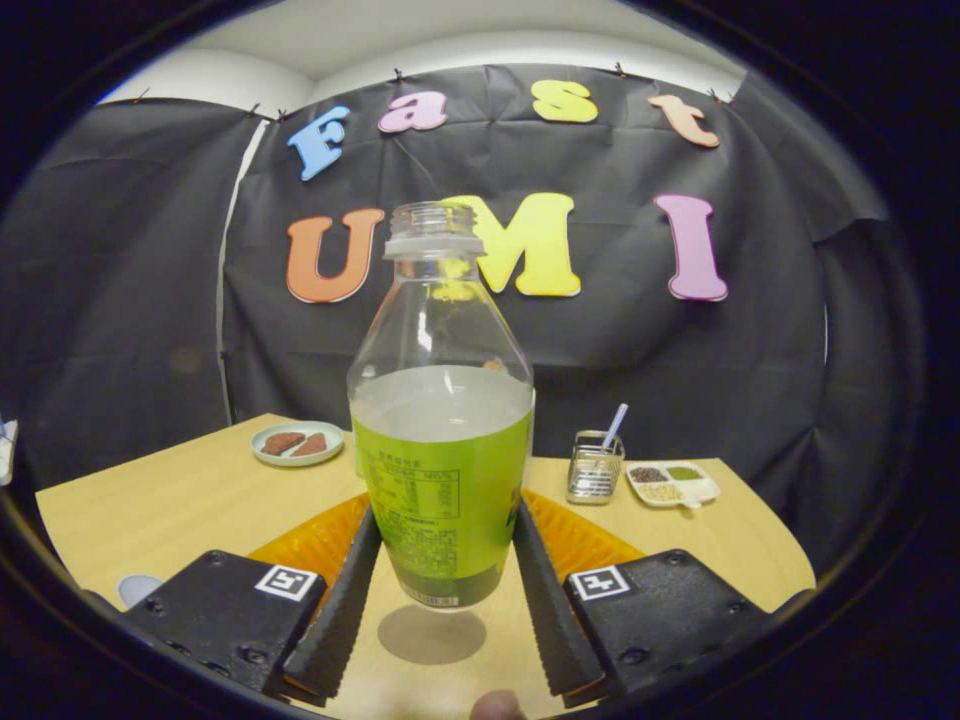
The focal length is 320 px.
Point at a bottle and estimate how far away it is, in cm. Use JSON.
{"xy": [439, 373], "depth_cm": 9.2}
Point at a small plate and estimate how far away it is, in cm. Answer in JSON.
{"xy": [306, 426], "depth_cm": 69.6}
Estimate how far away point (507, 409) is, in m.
0.096
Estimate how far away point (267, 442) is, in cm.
60.0
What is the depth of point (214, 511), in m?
0.340
